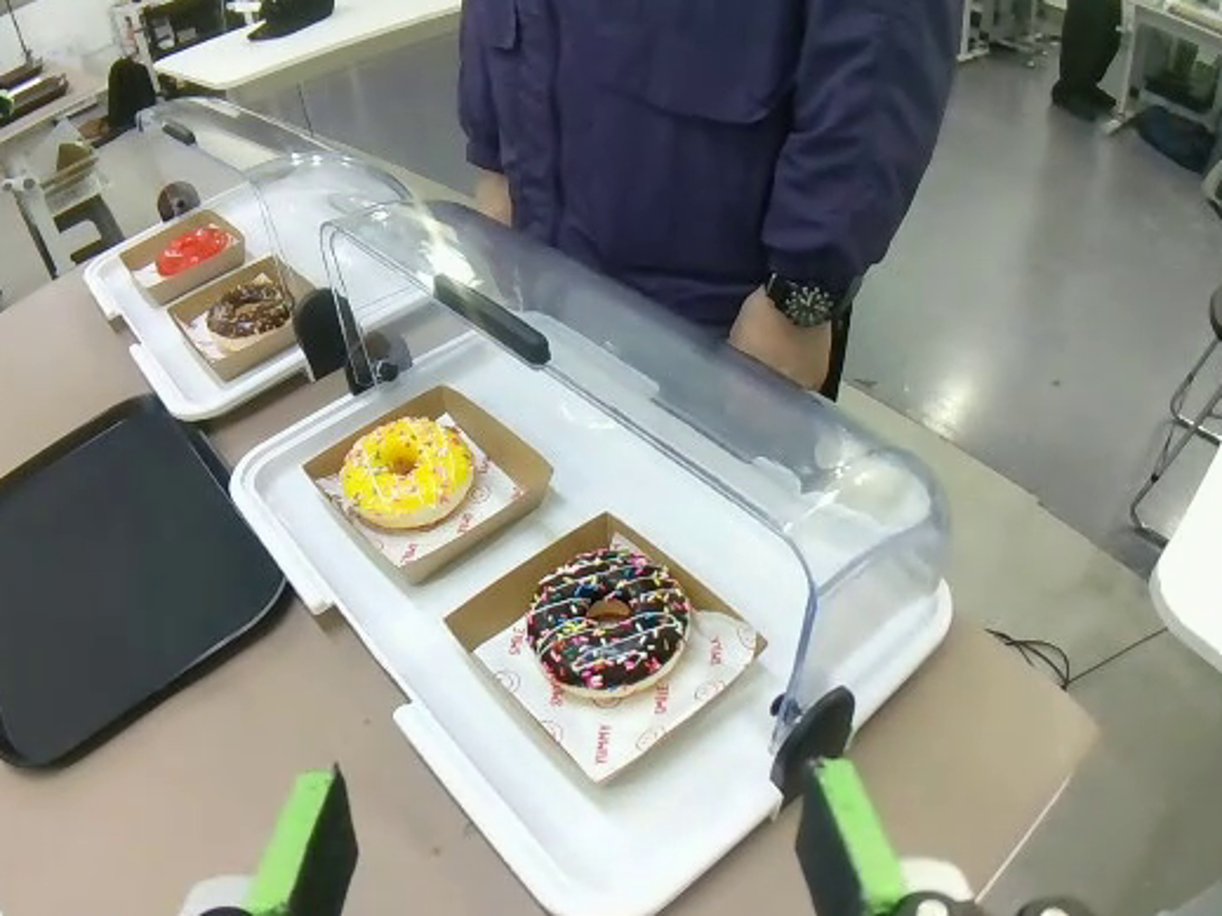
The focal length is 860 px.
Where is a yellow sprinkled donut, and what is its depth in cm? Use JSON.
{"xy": [408, 474], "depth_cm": 57.9}
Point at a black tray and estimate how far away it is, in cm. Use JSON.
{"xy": [109, 573], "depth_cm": 60.8}
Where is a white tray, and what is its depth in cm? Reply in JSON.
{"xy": [606, 855], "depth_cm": 39.8}
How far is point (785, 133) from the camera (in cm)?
55.8
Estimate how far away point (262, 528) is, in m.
0.57
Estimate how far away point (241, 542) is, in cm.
59.8
